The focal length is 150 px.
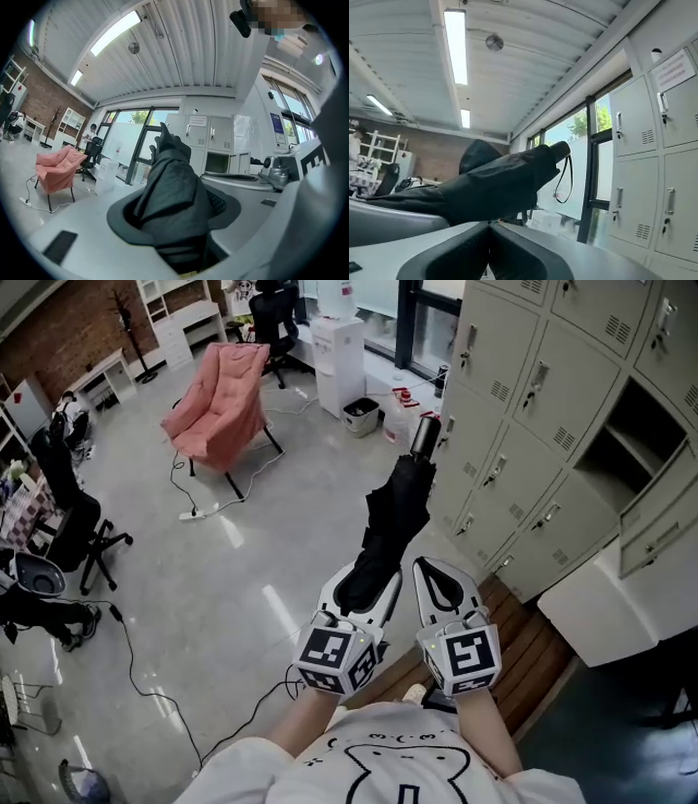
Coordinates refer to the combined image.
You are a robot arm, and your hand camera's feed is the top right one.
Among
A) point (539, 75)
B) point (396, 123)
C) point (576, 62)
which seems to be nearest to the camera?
point (576, 62)

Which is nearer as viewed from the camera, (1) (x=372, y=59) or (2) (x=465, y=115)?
(1) (x=372, y=59)

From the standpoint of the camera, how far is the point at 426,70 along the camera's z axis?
86.24 inches

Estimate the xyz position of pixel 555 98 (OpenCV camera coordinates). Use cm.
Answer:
(57.2, -73.6, 257.5)

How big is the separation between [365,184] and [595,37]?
3.906m

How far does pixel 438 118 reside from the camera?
412.7 cm

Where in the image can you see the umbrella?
(480, 184)

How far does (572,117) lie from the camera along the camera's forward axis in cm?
272.9

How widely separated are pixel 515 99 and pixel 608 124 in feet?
6.251

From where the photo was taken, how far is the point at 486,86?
2690 millimetres

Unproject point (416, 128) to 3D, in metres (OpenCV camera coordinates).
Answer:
(-3.439, -0.403, 3.970)

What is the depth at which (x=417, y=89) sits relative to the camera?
2.719 meters

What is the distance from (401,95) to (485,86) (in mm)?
2350

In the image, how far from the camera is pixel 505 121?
4209 mm

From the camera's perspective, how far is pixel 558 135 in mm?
3077

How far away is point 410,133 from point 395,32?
11.293 feet

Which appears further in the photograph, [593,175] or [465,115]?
[465,115]

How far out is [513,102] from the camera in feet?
10.608
